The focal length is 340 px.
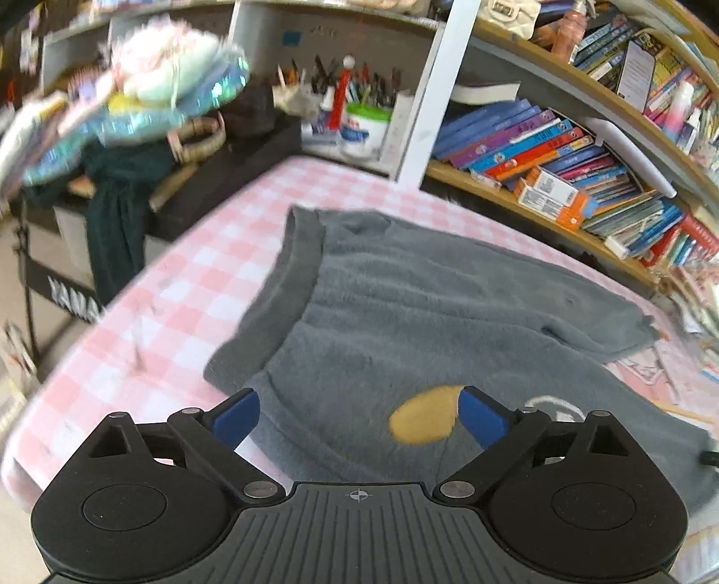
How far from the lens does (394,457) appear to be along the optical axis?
0.615 ft

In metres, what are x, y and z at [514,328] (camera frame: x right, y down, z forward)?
(0.136, 0.016, 0.276)

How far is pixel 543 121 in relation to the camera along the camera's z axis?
1.591 feet

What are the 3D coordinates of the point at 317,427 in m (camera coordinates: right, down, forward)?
(-0.025, 0.070, 0.191)

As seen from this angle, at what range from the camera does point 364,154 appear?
58.2 cm

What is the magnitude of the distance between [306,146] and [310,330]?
49.6 cm

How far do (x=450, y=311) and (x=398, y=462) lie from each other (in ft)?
0.455

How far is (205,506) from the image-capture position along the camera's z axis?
1.99 inches

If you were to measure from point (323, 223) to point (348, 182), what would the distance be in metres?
0.200

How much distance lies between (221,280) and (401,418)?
0.623 feet

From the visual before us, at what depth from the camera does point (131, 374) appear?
189 millimetres

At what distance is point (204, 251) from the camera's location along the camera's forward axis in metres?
0.299

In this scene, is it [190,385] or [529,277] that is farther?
[529,277]

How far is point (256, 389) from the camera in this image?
0.637 feet

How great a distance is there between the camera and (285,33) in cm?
60.9

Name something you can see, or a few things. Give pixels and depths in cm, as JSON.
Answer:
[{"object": "grey fleece sweatshirt", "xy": [405, 314], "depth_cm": 26.8}, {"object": "pink checked cloth", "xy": [180, 287], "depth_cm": 25.8}]

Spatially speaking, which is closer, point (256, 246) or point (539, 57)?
point (256, 246)

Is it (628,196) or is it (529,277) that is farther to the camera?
(628,196)
